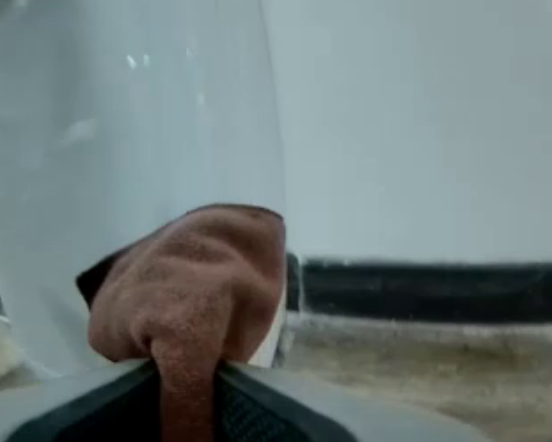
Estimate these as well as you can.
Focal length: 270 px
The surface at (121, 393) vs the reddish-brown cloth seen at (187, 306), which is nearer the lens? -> The surface at (121, 393).
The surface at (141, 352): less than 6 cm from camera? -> No.
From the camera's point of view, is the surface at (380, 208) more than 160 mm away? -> Yes.
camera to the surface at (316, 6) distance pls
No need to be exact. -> Around 32 cm.
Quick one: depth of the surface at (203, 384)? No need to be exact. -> Around 8 cm.
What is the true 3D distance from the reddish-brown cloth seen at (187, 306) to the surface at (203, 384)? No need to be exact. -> Around 3 cm.
